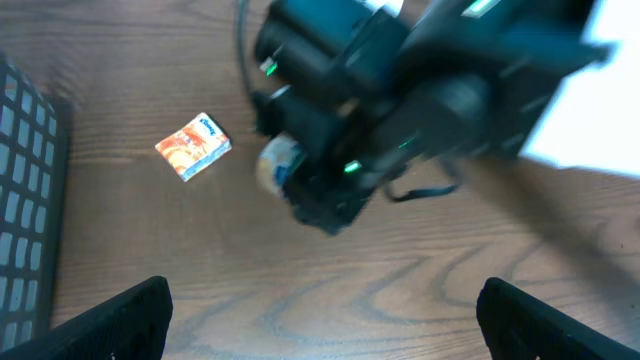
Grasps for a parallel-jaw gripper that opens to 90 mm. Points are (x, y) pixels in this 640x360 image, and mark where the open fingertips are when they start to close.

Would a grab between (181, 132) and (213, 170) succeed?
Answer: Yes

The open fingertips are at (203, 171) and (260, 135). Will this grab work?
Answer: No

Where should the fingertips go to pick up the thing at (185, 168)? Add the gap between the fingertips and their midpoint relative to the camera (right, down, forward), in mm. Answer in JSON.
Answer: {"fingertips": [[159, 160], [230, 138]], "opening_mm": 90, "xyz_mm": [-162, -40, 414]}

